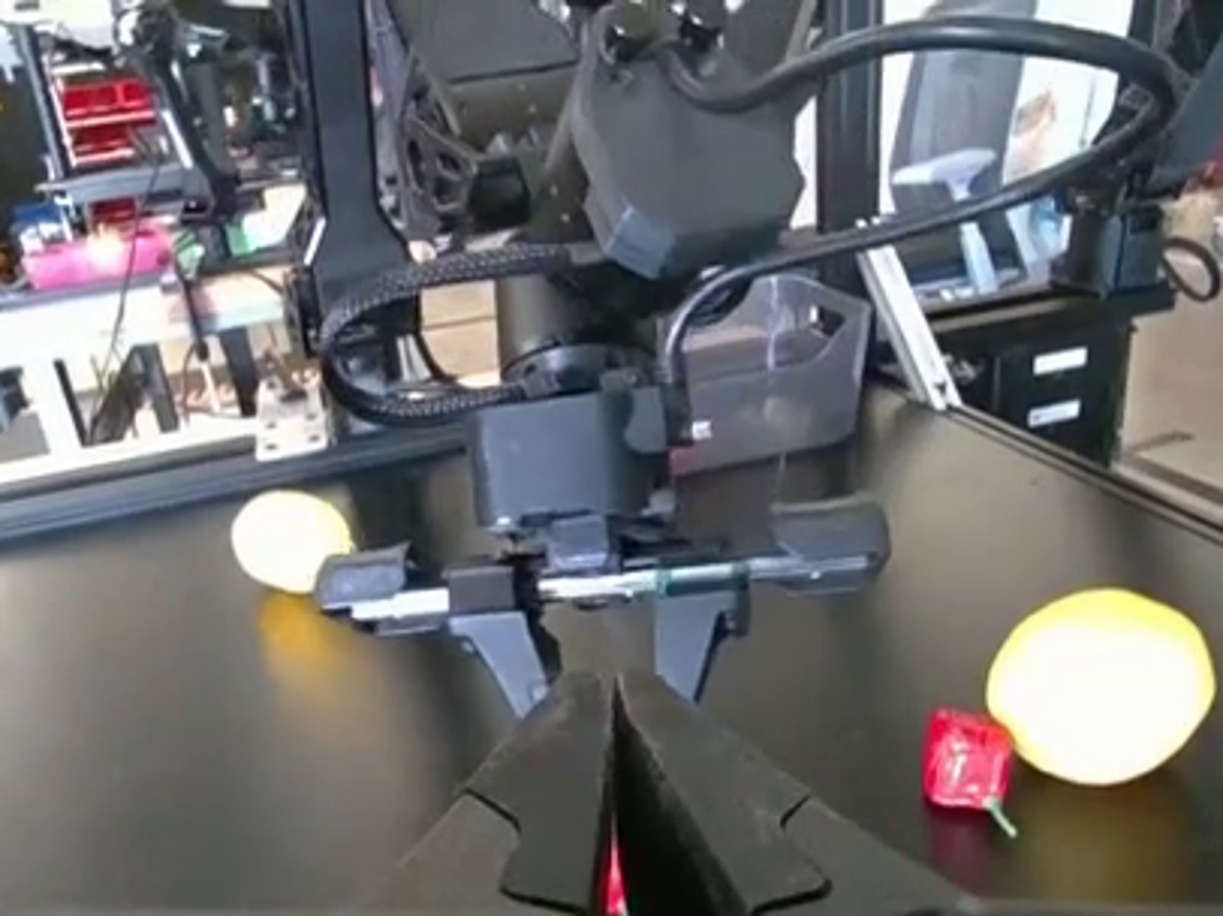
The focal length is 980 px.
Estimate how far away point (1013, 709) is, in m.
0.310
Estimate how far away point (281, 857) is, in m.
0.334
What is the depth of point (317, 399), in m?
0.764
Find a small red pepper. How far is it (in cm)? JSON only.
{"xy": [965, 748], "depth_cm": 30.5}
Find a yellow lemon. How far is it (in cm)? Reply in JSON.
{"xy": [1101, 673], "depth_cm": 29.7}
